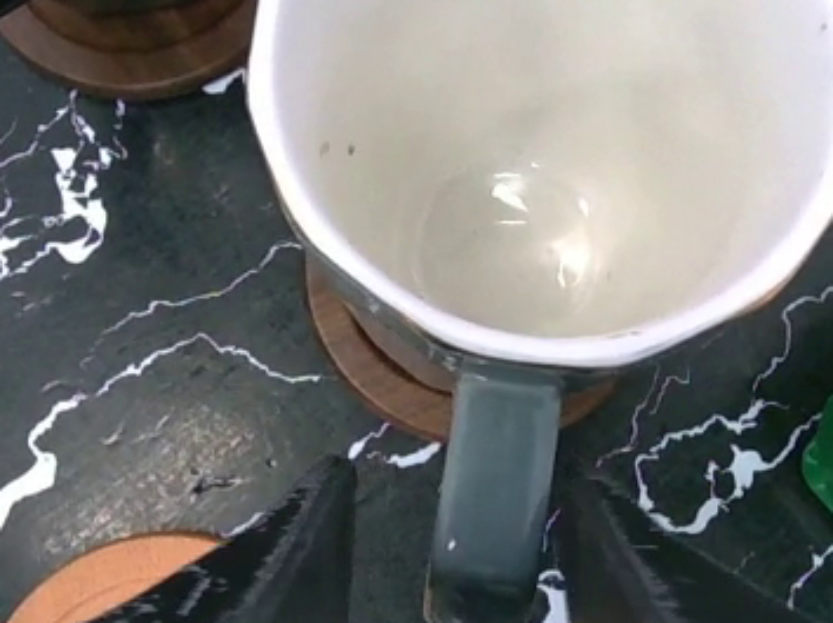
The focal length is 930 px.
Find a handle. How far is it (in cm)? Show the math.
Pixel: (504, 421)
Opposite edges: (442, 494), (546, 509)
Apparent size = √((546 − 442)² + (509 − 494)²) = 105 px
Real size ≈ 1.5 cm
Depth = focal length × real size / apparent size = 930 × 1.5 / 105 = 13.3 cm
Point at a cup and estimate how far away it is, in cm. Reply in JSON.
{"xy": [558, 62], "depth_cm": 15.2}
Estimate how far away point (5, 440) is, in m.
0.228
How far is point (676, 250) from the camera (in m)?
0.150
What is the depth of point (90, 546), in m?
0.224
